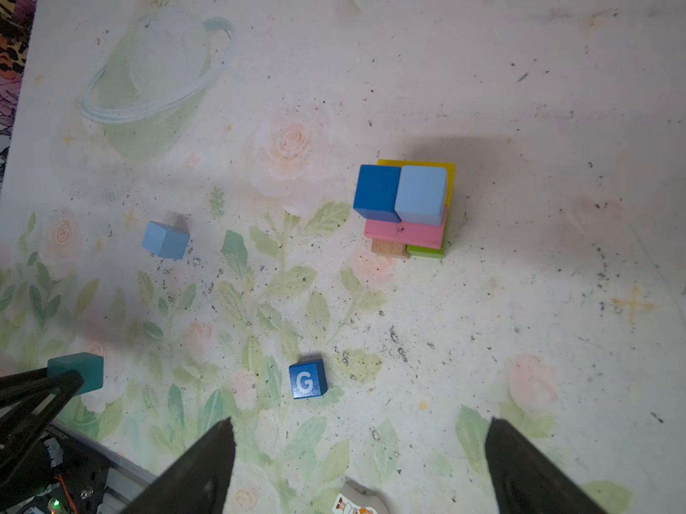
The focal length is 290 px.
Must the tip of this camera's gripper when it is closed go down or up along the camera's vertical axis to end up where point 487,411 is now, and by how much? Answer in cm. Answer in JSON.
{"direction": "down", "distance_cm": 6.4}

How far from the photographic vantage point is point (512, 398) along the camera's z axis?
0.217 metres

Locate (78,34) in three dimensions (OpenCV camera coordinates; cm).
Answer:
(-39.4, -31.2, 47.9)

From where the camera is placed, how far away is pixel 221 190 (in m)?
0.347

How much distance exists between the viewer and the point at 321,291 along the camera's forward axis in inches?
11.33

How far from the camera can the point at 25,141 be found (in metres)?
0.505

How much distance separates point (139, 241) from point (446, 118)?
1.274ft

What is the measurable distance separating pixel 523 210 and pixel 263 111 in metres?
0.283

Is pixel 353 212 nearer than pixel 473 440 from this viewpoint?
No

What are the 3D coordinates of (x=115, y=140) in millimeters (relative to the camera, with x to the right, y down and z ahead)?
(-308, -148, 425)

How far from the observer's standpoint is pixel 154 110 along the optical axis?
402 millimetres

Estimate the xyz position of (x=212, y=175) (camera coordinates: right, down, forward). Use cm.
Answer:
(-15.1, -8.8, 35.5)

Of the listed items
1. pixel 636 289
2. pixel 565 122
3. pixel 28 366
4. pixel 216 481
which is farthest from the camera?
pixel 28 366

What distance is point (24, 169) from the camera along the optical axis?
49.9 centimetres

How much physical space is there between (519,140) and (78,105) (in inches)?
23.31

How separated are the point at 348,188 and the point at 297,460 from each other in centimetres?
25.5

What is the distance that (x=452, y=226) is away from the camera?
0.249m

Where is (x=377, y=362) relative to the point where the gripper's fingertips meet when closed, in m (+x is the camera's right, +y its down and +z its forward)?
(0.027, 0.036, 0.168)

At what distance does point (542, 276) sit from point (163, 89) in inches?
18.87

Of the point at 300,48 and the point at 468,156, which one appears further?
the point at 300,48

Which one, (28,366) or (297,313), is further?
(28,366)

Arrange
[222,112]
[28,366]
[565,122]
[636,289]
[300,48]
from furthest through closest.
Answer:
[28,366]
[222,112]
[300,48]
[565,122]
[636,289]

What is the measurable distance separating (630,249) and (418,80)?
21.9cm

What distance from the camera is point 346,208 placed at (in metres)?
0.288

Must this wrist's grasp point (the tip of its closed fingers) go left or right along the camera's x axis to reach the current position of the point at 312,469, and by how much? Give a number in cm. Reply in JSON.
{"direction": "left", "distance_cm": 3.4}

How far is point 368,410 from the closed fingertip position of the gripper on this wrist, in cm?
18.5

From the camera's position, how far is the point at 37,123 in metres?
0.496
